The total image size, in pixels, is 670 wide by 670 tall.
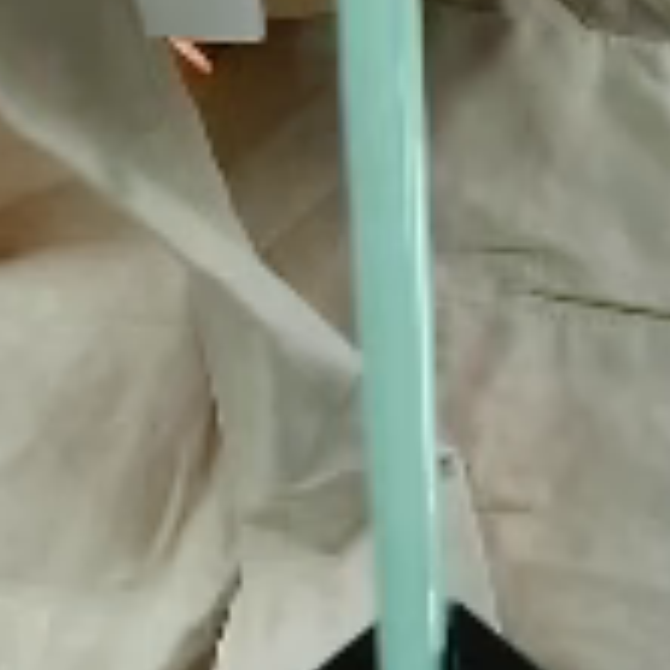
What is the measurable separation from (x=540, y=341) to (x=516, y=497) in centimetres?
4.4

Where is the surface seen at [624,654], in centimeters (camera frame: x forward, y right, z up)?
(34.0, 6.9, -7.6)

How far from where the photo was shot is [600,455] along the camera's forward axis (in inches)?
14.22

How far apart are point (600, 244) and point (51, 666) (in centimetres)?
18.0

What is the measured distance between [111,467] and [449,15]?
0.167 m

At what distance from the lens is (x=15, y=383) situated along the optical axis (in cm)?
33.5

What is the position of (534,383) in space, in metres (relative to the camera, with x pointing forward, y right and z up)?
(0.369, 0.051, -0.012)

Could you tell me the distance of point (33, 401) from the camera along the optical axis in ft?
1.094

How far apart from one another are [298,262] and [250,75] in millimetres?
53

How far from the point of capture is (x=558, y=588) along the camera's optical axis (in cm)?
34.6

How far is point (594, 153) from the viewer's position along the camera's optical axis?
1.308 feet

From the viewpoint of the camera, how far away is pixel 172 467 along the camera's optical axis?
0.333m

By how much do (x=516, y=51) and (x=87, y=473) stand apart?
173mm

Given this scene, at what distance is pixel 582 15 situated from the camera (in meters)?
0.416

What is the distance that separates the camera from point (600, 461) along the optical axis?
36.1cm

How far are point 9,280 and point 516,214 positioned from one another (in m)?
0.133

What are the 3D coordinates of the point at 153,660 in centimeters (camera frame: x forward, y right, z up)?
(30.9, -3.9, -7.0)

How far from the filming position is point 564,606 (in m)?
0.344
